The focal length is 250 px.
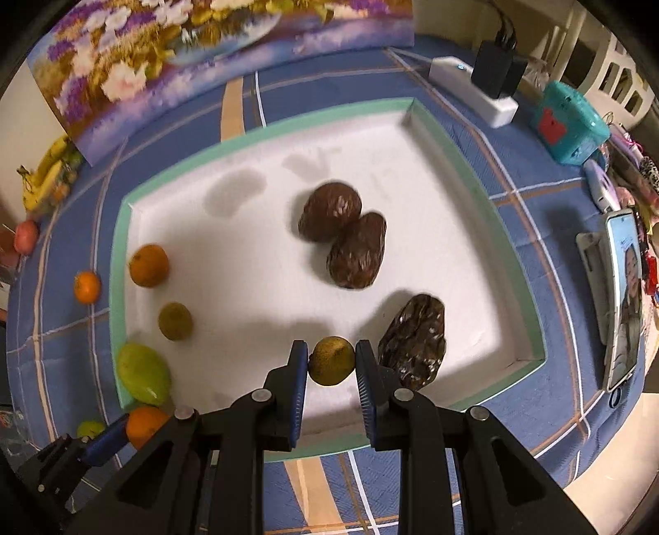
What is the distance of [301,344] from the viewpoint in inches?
4.64

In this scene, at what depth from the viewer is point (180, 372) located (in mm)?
156

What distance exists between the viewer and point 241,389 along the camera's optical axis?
0.490 feet

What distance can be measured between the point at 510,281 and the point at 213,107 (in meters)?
0.36

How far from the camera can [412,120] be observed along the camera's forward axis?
184 mm

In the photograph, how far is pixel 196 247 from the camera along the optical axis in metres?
0.18

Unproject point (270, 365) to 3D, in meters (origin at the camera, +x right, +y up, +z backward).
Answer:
(-0.037, -0.053, -0.152)

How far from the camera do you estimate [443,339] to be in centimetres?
12.2

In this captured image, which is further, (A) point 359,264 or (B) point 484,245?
(B) point 484,245

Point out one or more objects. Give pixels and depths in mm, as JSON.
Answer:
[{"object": "wrinkled dark fruit", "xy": [414, 342], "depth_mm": 120}, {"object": "small yellow-green fruit", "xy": [332, 360], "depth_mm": 120}]

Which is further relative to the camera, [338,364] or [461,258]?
[461,258]

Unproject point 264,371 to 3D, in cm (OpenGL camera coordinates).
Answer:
(-4.1, -5.7, -15.2)

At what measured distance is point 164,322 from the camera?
14.4cm

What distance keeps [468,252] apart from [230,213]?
182 millimetres

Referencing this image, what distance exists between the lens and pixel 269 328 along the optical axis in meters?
0.16

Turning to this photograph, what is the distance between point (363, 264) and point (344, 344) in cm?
4.2

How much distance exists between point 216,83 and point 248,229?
10.80 inches

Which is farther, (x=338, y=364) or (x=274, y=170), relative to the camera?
(x=274, y=170)
